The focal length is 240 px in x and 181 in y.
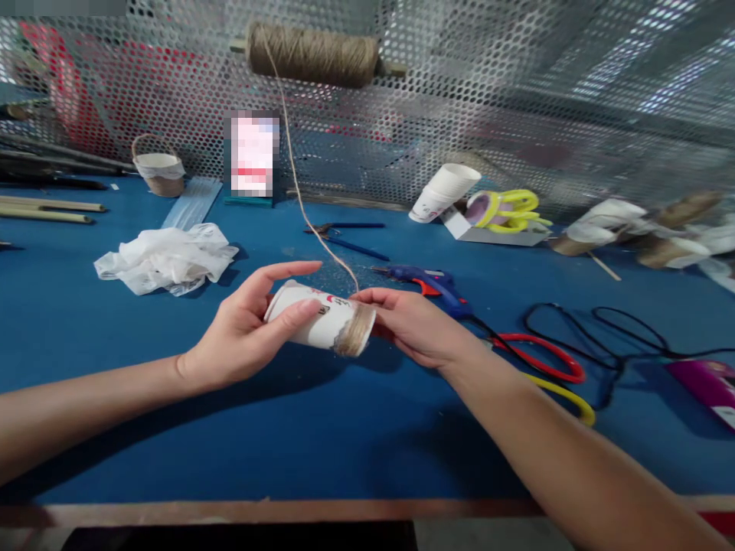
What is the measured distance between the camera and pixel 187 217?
33.4 cm

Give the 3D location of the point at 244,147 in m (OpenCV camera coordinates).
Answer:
(-0.209, -0.294, 0.373)

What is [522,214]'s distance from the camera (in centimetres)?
50.2

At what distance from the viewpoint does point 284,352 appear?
24.4 centimetres

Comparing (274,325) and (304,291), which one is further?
(304,291)

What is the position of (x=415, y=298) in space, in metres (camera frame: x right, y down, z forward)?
(0.039, 0.028, 0.239)

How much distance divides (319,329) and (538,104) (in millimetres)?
560

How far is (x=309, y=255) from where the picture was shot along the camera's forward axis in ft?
1.204

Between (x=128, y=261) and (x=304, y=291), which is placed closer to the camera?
(x=304, y=291)

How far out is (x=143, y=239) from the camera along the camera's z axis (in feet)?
0.749

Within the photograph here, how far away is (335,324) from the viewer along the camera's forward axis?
175mm

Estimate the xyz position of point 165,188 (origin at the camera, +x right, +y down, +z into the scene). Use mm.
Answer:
(-345, -202, 343)

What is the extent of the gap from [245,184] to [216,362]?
0.388 metres

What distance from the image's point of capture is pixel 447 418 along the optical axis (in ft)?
0.890

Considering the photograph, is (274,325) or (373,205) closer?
(274,325)

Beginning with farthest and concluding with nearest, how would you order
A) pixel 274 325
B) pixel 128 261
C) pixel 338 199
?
pixel 338 199, pixel 128 261, pixel 274 325

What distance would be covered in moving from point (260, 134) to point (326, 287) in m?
0.377

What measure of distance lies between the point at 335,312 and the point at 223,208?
365 millimetres

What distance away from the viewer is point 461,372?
0.719 feet

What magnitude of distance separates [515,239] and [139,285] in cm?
63.7

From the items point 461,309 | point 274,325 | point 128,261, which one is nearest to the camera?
point 274,325

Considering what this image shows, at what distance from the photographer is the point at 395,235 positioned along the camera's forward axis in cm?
49.1

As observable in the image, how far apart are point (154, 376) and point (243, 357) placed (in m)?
0.062
